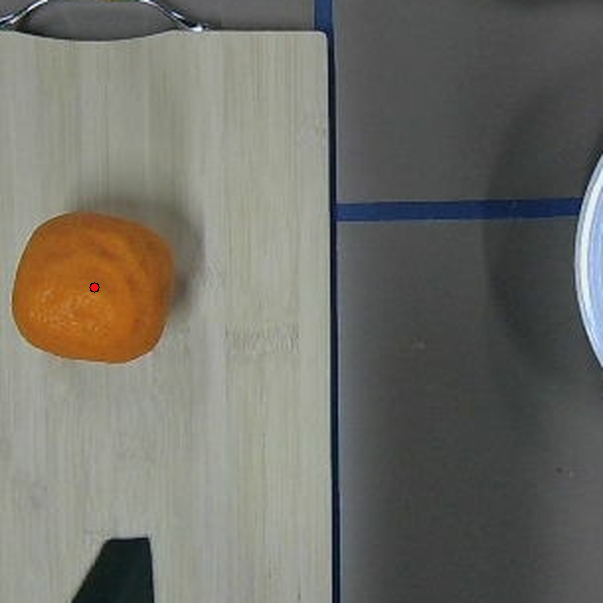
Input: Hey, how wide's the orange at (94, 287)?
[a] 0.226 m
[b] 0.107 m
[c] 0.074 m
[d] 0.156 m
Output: [c] 0.074 m
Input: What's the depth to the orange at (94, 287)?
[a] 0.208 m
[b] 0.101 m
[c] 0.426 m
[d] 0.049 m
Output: [c] 0.426 m
